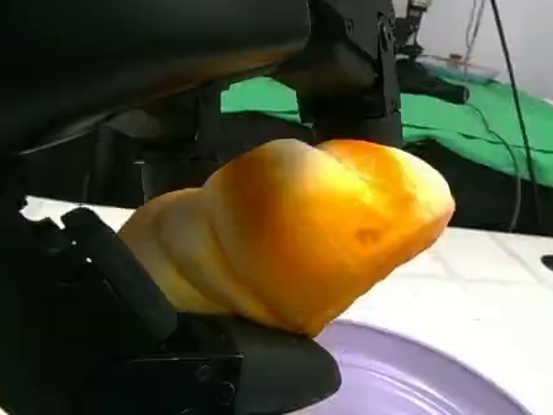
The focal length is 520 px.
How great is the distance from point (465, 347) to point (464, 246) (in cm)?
18.5

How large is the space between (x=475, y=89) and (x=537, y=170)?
46.8 centimetres

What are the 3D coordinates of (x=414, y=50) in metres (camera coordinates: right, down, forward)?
(0.272, -0.311, 0.987)

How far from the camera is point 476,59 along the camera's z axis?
1.576 meters

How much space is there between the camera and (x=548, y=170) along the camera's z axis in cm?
54.5

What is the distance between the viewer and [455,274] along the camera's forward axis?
1.444 ft

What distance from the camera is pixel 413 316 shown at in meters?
0.366

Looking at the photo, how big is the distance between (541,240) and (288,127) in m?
0.311

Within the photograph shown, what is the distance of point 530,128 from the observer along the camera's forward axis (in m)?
0.662

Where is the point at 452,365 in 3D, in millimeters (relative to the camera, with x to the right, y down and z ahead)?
(94, 85, 273)

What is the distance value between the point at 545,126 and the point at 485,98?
178mm

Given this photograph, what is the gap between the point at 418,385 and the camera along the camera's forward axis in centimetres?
27.1

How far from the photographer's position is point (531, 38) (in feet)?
5.127

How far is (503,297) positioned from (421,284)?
0.232 ft

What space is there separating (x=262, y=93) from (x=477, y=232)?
0.276 meters

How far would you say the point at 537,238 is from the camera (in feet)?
1.823

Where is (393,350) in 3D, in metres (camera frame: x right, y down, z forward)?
(0.065, 0.080, 0.286)

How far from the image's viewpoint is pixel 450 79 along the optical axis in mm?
986
